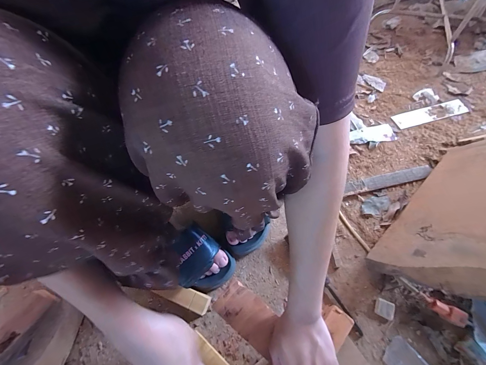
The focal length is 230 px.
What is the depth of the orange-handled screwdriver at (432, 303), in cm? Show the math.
Edges: (396, 277), (469, 317)
True size across the line of sight ≈ 16.0 cm
Apparent size = √((469 − 396)² + (317 − 277)²) = 83 px
Depth = focal length × true size ÷ apparent size = 230 × 16.0 ÷ 83 = 44.3 cm
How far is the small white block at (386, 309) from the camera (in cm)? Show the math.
Edges: (374, 305), (394, 314)
True size across the line of sight ≈ 4.3 cm
Apparent size = √((394 − 374)² + (314 − 305)²) = 22 px
Depth = focal length × true size ÷ apparent size = 230 × 4.3 ÷ 22 = 45.0 cm
